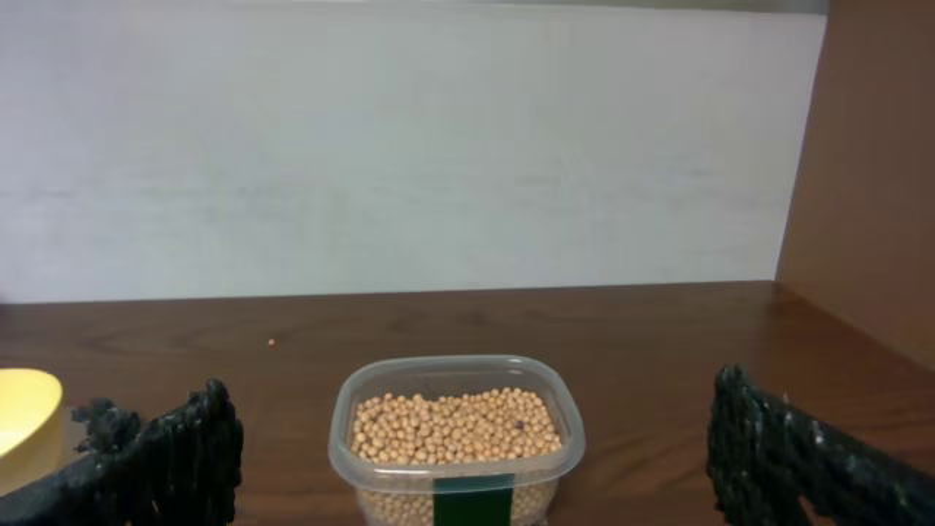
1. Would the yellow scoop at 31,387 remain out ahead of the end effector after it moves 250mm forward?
no
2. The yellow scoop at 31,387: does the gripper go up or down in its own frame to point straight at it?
down
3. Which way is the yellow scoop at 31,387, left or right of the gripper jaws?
left
